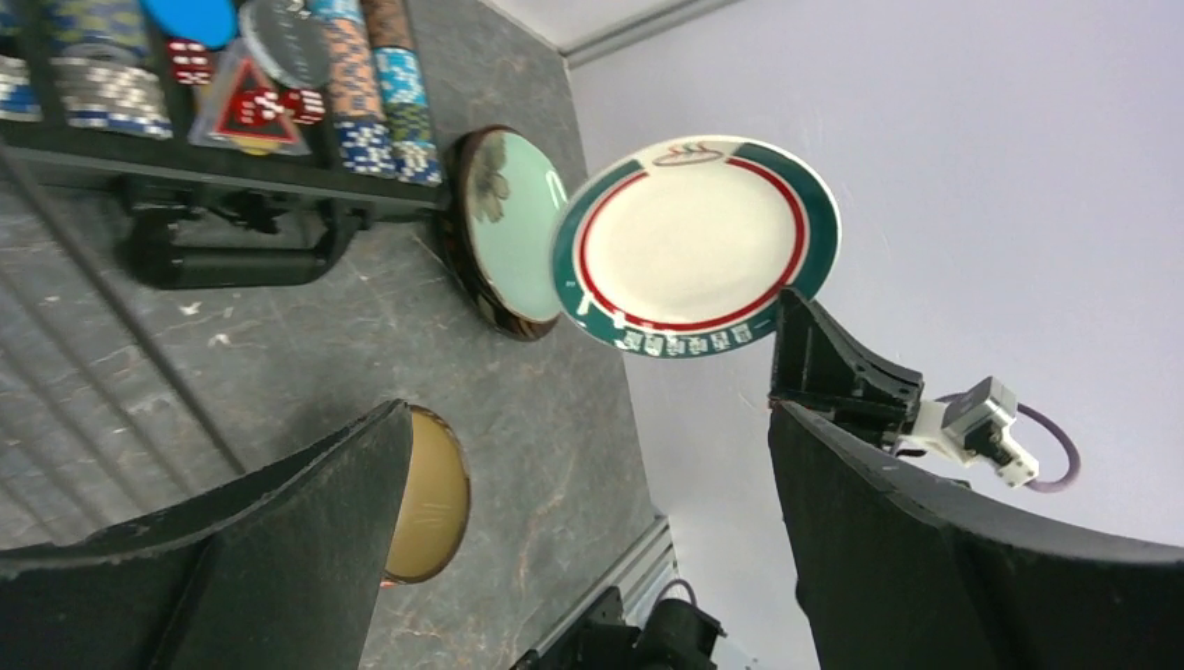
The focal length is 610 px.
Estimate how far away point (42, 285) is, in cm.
29.6
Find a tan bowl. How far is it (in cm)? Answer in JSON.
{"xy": [433, 512], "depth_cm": 42.5}
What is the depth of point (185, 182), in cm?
31.0
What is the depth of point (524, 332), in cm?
62.7
